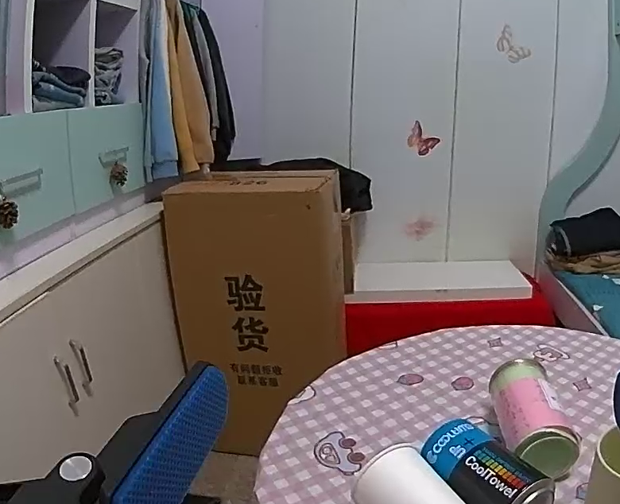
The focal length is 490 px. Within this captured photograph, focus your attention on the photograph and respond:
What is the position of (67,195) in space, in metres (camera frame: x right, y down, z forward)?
(-0.557, -0.117, 1.005)

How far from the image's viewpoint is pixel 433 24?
1.650 meters

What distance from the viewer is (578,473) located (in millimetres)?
385

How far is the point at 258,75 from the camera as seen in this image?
173.7cm

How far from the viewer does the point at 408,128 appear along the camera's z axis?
1.782 meters

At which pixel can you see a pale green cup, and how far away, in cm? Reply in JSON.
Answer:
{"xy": [619, 499], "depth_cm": 25.4}

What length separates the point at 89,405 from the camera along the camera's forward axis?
90.8cm

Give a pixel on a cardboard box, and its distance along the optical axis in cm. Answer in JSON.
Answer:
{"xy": [255, 304], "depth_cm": 128.6}

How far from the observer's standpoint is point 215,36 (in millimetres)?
1692

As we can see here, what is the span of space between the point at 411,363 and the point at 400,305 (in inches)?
38.22

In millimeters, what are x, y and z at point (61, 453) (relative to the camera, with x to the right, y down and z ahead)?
(-491, 375, 788)

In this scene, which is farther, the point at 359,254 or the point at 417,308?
the point at 359,254

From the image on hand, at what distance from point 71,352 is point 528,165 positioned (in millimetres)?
1679

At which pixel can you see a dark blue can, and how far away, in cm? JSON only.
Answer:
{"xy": [488, 479], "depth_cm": 33.4}

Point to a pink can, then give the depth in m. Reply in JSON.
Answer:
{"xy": [533, 420], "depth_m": 0.387}

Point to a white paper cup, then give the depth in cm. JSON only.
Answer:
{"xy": [412, 501], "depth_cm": 33.1}

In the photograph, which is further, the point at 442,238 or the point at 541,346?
the point at 442,238

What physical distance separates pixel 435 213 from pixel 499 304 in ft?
1.571

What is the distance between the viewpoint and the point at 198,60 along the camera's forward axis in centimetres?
150.2

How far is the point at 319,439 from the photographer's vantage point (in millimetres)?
496

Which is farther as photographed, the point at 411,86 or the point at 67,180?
the point at 411,86

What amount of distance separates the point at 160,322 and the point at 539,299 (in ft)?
4.029
